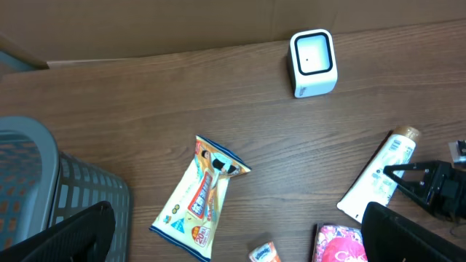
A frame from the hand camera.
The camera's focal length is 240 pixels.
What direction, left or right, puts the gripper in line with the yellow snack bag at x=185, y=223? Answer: Looks like left.
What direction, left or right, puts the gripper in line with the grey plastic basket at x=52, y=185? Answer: Looks like left.
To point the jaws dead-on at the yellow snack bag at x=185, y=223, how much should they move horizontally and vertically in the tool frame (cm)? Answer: In the end effector's frame, pointing the fingers straight at the yellow snack bag at x=185, y=223 calls for a shift of 9.5 cm to the left and 29.1 cm down.
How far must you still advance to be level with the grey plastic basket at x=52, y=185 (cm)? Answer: Something like 12.6 cm.
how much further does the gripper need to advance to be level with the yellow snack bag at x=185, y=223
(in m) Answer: Estimated 0.264 m.
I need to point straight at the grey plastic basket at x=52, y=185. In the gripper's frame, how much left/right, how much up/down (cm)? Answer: The gripper should go 19.1 cm to the left and 8.8 cm down.
